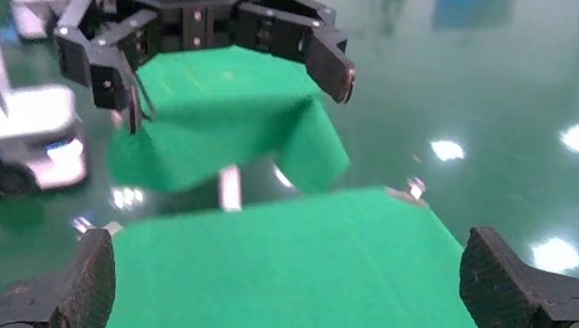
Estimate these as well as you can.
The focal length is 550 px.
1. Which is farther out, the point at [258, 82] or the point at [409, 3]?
the point at [409, 3]
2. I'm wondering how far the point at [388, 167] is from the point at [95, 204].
1.03 m
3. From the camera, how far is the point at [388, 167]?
1.95 m
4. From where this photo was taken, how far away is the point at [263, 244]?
0.86 m
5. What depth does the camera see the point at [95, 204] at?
1.84 m
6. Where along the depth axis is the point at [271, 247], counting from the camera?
0.86 m
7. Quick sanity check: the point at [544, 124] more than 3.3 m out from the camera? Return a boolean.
false
